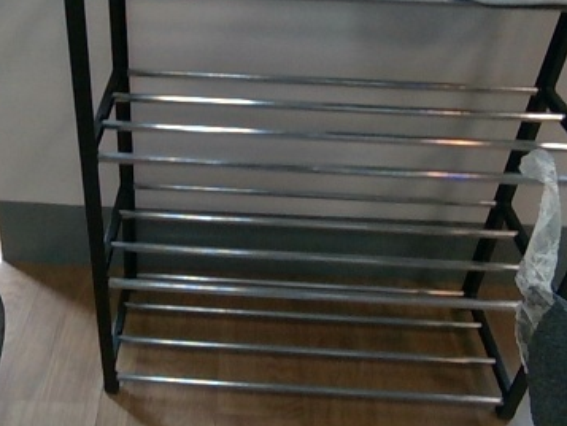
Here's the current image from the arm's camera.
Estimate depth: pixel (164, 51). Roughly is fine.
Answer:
26 in
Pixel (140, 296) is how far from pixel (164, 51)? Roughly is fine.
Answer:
13 in
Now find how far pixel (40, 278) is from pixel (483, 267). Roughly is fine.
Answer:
22 in
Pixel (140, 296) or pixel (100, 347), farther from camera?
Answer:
Pixel (140, 296)
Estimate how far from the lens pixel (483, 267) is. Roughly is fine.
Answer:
33 in
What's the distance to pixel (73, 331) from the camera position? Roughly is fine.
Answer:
29 in
